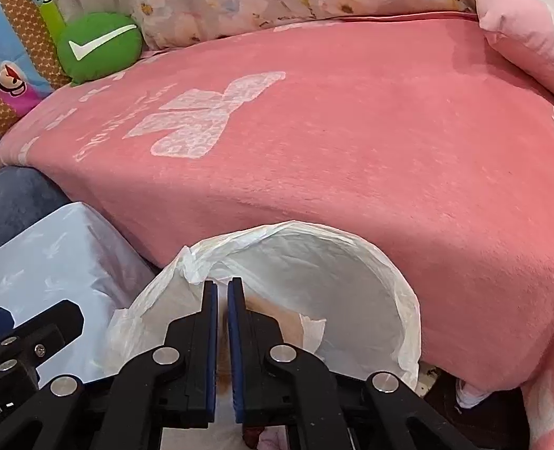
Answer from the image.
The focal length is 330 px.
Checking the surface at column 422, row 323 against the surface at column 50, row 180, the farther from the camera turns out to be the surface at column 50, row 180.
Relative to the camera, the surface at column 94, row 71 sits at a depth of 101.2 cm.
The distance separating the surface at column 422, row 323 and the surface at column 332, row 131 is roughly 24.3 cm.
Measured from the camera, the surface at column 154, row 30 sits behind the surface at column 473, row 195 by 73.4 cm.
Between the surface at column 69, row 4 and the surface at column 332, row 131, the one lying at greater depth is the surface at column 69, row 4.
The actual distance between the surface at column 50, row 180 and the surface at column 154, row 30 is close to 69.1 cm.
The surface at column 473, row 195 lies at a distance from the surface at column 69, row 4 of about 147.7 cm.
